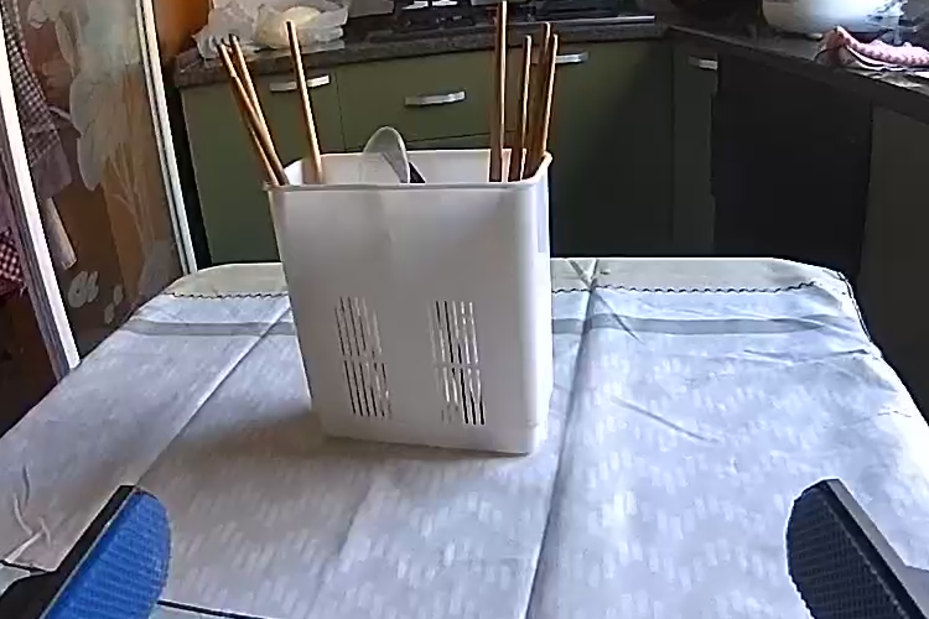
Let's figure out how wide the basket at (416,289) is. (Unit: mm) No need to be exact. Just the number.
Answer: 140
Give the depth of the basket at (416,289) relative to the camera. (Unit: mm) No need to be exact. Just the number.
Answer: 385
